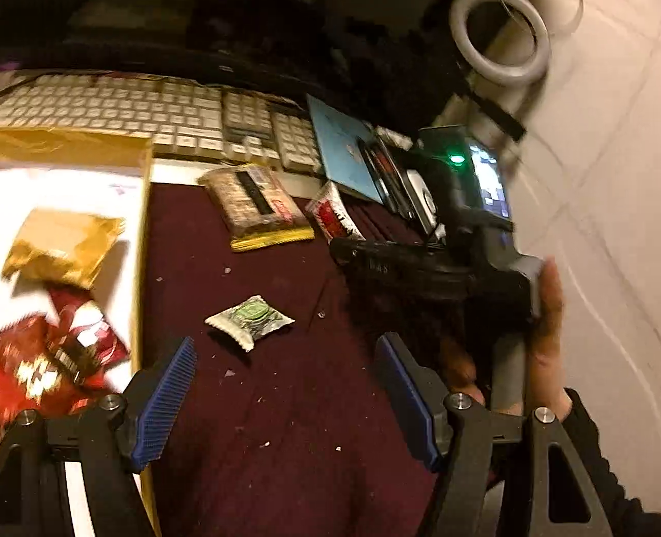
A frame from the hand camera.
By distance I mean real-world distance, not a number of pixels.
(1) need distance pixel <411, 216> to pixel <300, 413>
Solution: approximately 27.2 cm
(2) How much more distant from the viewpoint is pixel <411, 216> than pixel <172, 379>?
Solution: approximately 29.0 cm
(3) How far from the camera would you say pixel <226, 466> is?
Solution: approximately 14.0 cm
